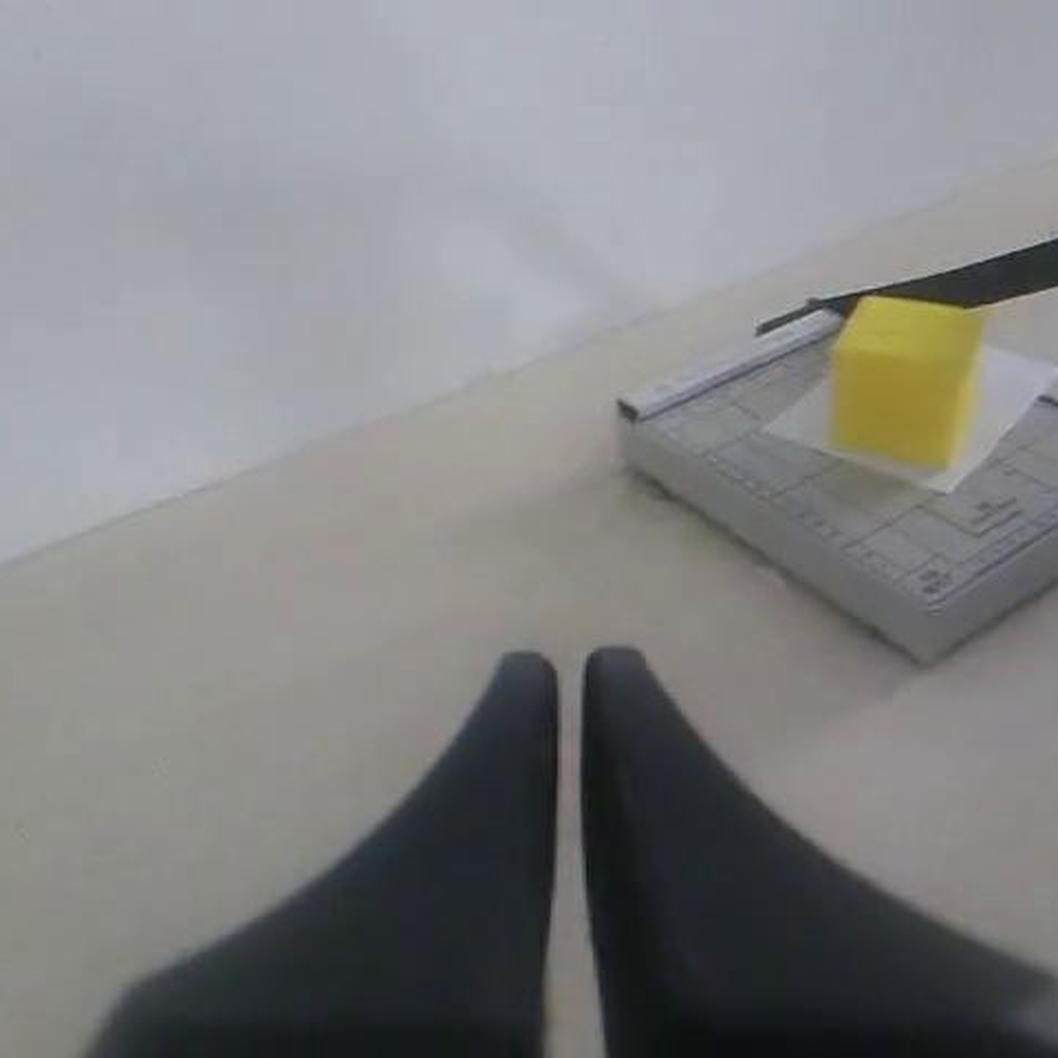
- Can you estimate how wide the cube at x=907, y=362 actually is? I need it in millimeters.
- Roughly 72 millimeters.
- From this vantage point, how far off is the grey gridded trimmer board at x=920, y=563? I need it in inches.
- The grey gridded trimmer board at x=920, y=563 sits about 19.5 inches away.
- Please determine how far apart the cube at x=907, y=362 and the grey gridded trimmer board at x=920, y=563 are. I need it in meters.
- Roughly 0.103 meters.
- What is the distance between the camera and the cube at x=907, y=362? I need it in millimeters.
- About 535 millimeters.
